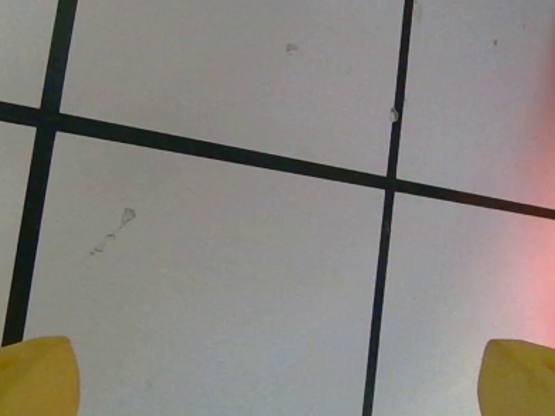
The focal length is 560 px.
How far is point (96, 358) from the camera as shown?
124 millimetres

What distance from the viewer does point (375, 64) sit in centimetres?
16.4

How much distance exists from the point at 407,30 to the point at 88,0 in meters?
0.098

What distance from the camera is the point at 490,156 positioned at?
0.643 ft

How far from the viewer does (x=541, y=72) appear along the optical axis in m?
0.211

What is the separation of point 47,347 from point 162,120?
59 mm

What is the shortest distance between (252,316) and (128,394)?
0.115ft

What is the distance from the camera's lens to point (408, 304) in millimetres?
176

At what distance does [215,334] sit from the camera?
0.140 metres

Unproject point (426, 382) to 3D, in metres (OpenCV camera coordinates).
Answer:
(0.047, 0.055, 0.182)

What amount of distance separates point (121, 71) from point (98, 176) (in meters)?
0.024

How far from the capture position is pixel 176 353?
0.134 meters

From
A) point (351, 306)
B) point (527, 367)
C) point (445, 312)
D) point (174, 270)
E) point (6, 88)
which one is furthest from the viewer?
point (445, 312)

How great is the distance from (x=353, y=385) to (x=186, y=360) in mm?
54

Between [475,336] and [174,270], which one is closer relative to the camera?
[174,270]

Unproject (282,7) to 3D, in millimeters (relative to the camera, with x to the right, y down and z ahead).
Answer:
(1, -53, 145)

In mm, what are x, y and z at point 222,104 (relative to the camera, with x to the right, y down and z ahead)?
(-14, -26, 137)

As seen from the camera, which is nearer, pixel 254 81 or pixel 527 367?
pixel 527 367

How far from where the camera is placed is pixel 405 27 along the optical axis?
17.1cm

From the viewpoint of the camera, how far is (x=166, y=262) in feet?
0.431

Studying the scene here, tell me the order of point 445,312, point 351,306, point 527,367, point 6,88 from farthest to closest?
point 445,312, point 351,306, point 6,88, point 527,367

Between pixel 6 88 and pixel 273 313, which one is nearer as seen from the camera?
pixel 6 88

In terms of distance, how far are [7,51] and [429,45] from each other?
0.125 m
